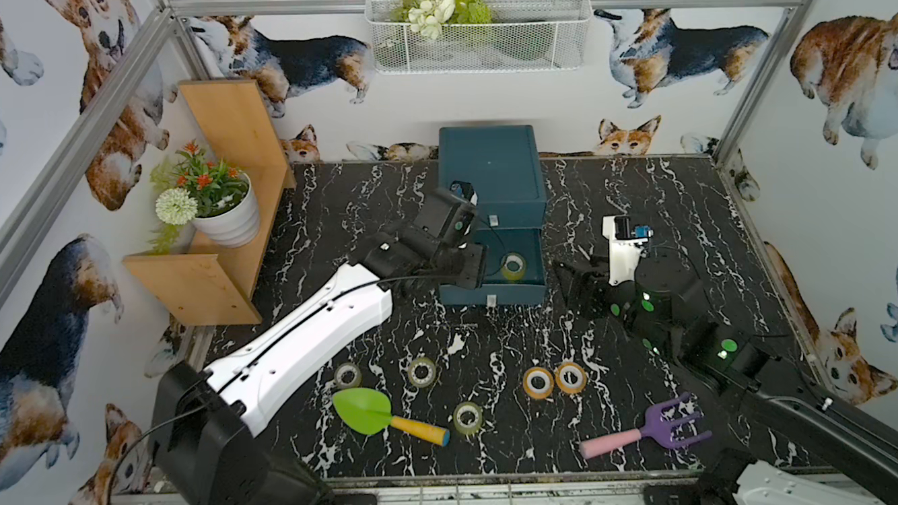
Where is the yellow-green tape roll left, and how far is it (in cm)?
(348, 376), 89.9 cm
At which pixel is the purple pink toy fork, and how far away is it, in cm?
(660, 428), 83.9 cm
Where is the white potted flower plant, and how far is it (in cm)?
(192, 191), 88.8 cm
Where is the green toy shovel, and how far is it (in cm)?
(367, 410), 84.6 cm
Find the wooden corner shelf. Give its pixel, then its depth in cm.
(212, 283), 83.9 cm
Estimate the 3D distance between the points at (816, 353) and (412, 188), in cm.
89.3
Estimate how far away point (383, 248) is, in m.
0.561
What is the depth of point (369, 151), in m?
1.257
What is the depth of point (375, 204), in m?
1.162
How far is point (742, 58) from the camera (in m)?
1.074
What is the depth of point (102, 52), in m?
0.778
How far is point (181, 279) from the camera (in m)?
0.824
